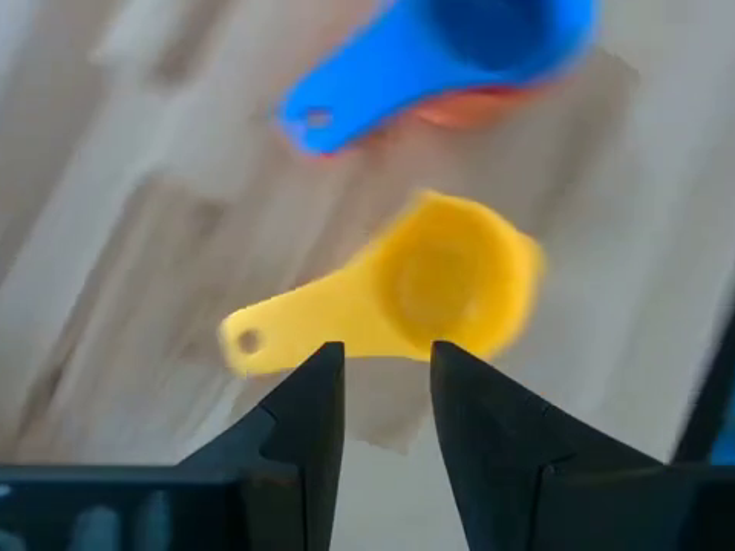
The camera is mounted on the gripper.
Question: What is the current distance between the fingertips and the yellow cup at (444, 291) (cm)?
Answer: 11.2 centimeters.

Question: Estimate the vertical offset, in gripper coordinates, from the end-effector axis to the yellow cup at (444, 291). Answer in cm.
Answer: Down 2.3 centimeters.

